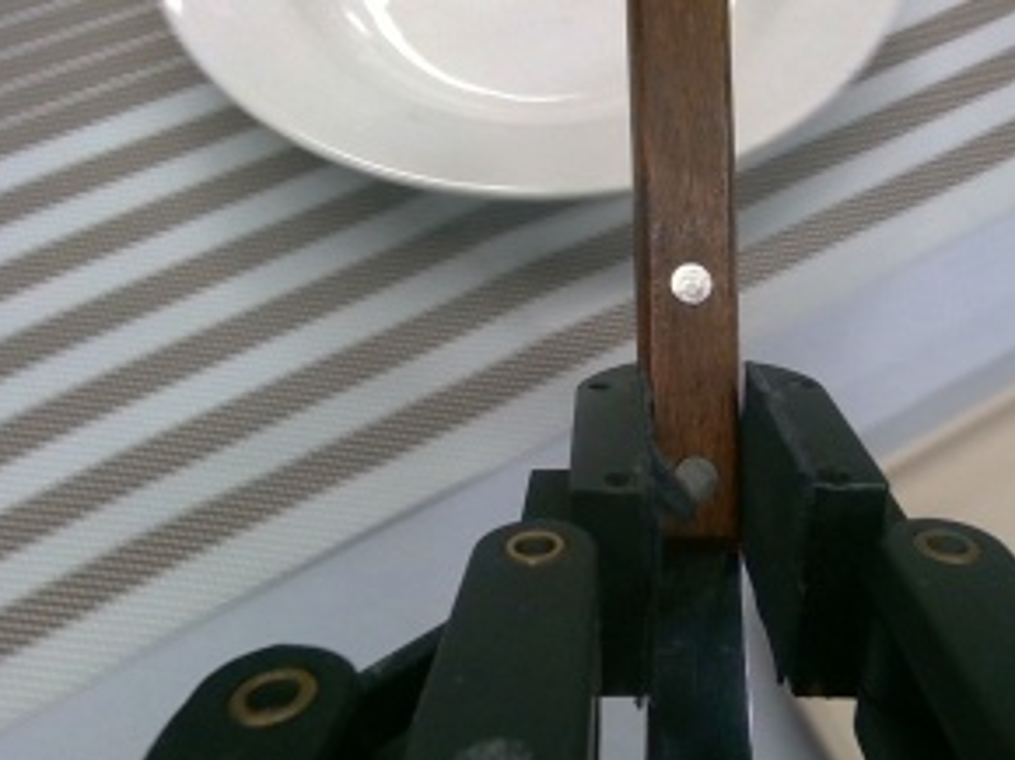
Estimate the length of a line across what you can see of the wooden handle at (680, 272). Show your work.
Real span ≈ 1.2 cm
Endpoints: (639, 274), (733, 271)
Span in pixels = √((733 − 639)² + (274 − 271)²) = 94 px
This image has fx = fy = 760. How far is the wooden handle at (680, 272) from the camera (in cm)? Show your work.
Distance = focal length × real span ÷ span in pixels = 760 × 1.2 ÷ 94 = 9.7 cm
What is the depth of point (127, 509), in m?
0.18
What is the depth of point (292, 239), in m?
0.21
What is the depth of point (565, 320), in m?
0.20
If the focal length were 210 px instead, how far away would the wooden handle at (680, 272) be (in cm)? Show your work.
Distance = focal length × real span ÷ span in pixels = 210 × 1.2 ÷ 94 = 2.7 cm
